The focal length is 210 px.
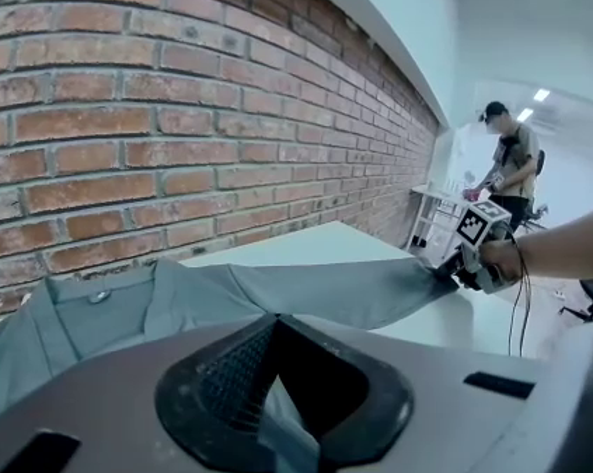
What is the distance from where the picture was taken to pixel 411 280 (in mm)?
431

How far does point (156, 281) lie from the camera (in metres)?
0.300

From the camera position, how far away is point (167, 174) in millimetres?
344

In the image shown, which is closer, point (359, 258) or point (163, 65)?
point (163, 65)

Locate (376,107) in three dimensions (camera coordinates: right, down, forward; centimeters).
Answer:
(36.5, -56.0, 81.1)

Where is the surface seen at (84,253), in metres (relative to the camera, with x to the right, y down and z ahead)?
(-0.382, 0.043, 0.277)

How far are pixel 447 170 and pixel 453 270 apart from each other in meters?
2.305

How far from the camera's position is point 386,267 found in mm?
468

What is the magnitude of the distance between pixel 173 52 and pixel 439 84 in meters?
1.587

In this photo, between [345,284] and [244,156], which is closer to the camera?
[345,284]

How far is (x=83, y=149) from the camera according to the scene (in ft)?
0.716

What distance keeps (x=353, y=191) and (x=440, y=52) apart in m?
1.218

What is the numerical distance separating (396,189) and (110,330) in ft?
5.142

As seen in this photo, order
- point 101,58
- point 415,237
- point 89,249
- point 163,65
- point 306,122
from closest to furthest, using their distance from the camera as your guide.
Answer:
1. point 101,58
2. point 163,65
3. point 89,249
4. point 306,122
5. point 415,237

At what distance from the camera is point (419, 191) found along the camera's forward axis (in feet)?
5.518

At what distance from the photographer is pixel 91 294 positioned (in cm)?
24.0

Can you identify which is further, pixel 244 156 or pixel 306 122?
pixel 306 122

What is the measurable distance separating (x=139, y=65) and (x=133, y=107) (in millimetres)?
74

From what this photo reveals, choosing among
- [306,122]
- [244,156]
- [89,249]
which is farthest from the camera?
[306,122]

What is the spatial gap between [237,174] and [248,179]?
0.121 feet

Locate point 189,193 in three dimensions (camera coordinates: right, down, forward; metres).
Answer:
(-0.219, -0.087, 0.395)

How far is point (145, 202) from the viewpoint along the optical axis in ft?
1.091

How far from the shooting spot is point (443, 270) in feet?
1.380
